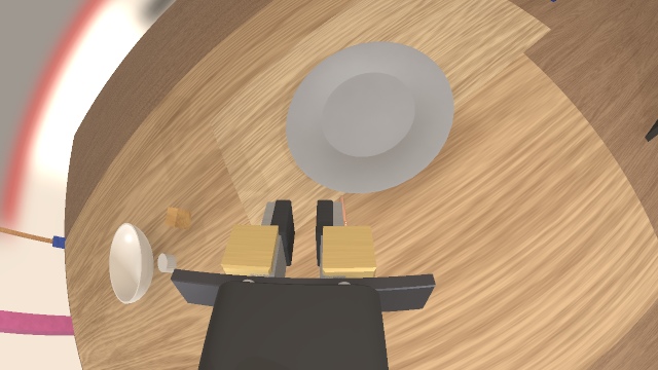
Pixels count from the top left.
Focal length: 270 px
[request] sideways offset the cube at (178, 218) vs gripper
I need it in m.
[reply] 0.197 m left
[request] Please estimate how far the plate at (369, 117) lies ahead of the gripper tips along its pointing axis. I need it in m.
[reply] 0.172 m
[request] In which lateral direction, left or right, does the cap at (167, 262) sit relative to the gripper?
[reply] Left
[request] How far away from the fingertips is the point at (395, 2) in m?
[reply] 0.347 m
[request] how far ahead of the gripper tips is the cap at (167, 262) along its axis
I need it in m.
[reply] 0.105 m
